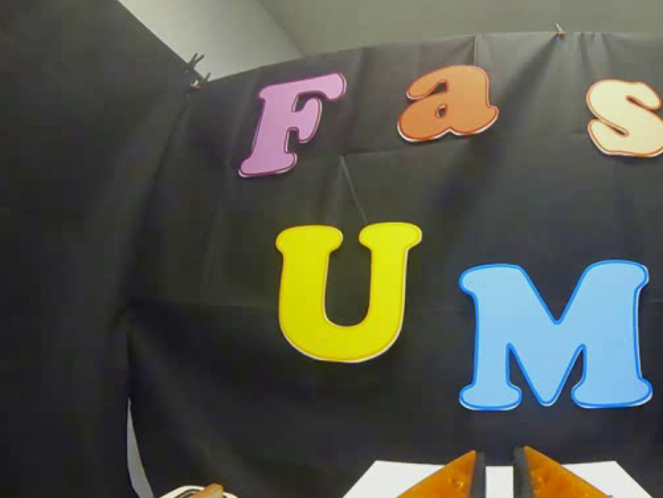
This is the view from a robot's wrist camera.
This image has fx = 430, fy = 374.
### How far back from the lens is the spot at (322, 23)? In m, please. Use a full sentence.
From the viewpoint of this photo, the spot at (322, 23) is 2.295 m away.

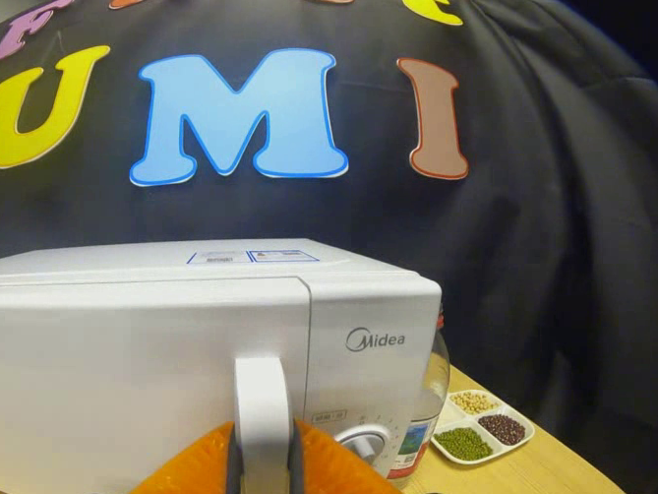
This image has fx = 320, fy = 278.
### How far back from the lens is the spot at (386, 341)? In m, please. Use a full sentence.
From the viewpoint of this photo, the spot at (386, 341) is 0.158 m away.

